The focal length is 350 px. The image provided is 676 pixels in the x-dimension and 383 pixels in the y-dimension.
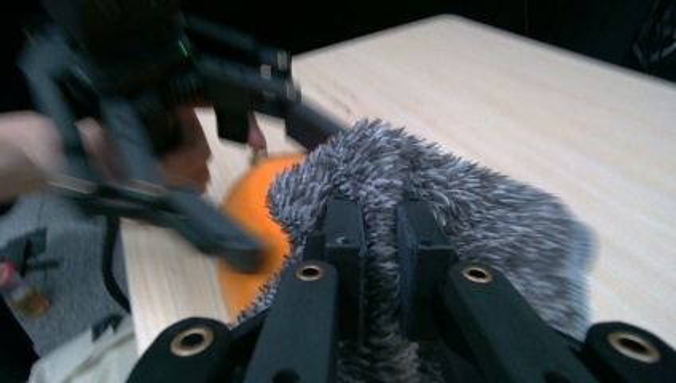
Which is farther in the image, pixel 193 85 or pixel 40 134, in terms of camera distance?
pixel 40 134

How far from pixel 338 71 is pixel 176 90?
1.224ft

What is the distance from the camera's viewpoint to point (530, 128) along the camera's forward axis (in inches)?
14.25

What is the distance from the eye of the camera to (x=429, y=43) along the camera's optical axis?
55.7 cm

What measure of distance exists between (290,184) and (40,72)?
11.9cm

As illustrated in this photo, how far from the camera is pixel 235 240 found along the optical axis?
4.59 inches

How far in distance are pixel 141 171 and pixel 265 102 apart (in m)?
0.066

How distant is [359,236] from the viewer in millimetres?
77

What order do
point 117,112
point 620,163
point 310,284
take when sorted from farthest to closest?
point 620,163 → point 117,112 → point 310,284

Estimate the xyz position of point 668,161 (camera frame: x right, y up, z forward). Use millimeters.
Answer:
(297, 26, 309)

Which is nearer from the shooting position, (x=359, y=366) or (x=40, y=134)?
(x=359, y=366)

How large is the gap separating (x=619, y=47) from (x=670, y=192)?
1373 mm

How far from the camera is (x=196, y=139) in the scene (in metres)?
0.209

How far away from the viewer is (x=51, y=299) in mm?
1041

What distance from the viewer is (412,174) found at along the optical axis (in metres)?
0.109

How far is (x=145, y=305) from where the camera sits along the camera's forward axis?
24.0 cm

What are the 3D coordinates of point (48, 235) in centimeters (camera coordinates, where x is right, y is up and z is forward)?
(-104.1, -15.9, 123.9)
